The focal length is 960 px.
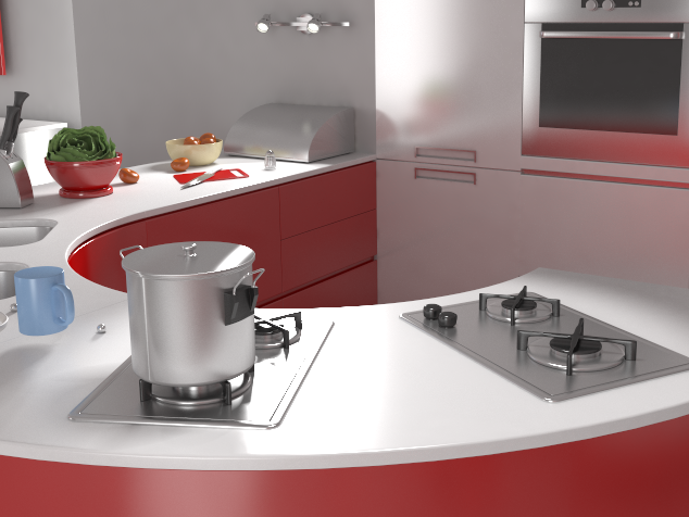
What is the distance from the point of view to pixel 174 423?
132cm

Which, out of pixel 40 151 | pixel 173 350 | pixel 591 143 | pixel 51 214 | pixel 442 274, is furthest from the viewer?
pixel 40 151

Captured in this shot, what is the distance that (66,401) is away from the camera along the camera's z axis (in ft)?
4.64

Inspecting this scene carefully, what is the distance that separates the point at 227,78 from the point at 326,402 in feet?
9.26

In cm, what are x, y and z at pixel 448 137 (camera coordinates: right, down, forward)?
(38, -44, 348)

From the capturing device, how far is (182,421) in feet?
4.34

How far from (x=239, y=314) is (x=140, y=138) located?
3175 mm

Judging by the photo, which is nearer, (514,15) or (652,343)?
(652,343)

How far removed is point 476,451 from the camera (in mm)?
1257

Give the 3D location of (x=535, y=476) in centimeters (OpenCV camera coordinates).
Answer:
(25, 29, 129)

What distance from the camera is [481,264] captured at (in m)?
3.52

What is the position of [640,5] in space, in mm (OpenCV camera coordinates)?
(936, -798, 2984)

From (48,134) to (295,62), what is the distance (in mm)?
1588

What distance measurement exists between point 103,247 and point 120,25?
79.7 inches

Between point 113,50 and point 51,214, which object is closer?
point 51,214

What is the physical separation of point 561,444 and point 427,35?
2.39 meters

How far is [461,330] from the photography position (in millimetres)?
1660

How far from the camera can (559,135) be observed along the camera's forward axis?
127 inches

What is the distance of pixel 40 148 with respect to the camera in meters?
4.73

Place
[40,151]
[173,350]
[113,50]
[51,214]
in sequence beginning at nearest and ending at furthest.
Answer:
[173,350] < [51,214] < [113,50] < [40,151]

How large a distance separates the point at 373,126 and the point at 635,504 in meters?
2.46

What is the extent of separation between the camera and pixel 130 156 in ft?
14.5
